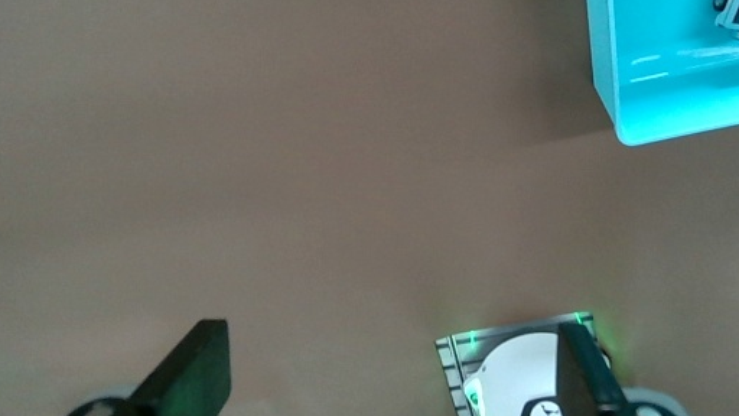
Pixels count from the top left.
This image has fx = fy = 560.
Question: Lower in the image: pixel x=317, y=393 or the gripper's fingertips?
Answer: Pixel x=317, y=393

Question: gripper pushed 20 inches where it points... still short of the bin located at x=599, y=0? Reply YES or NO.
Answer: NO

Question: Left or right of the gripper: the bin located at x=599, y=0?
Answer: Right

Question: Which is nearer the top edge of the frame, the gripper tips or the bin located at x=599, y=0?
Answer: The bin located at x=599, y=0

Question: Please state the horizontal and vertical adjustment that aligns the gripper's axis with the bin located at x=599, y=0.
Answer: Right: 5.8 inches, up: 5.2 inches

